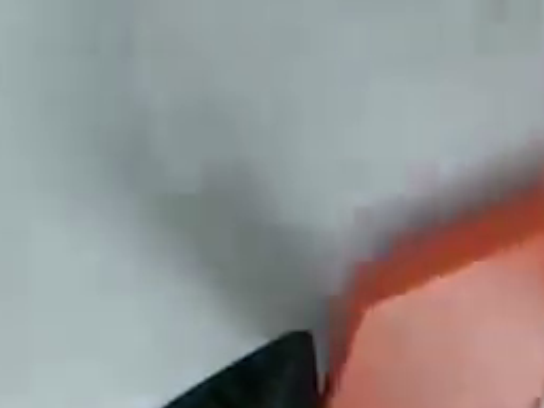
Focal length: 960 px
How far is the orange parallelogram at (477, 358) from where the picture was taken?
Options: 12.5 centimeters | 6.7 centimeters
12.5 centimeters
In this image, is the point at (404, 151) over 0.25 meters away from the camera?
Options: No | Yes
No
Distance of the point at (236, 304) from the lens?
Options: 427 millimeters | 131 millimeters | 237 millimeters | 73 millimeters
131 millimeters
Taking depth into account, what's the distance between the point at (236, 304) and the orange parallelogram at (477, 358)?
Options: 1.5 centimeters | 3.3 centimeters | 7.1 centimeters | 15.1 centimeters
3.3 centimeters
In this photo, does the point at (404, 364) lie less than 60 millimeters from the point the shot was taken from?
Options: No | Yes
No
